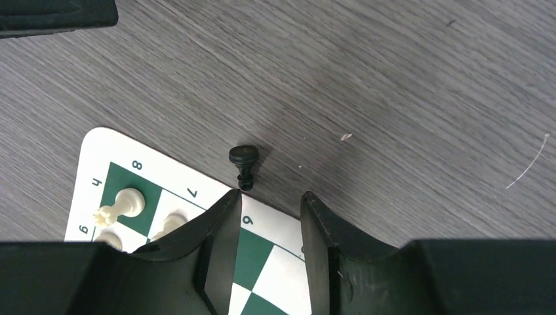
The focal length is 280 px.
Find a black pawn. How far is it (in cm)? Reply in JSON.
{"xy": [244, 153], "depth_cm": 14.8}
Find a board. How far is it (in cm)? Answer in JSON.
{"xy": [120, 164], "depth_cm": 17.1}
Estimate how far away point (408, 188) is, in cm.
14.3
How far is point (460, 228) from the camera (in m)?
0.143
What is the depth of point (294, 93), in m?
0.143
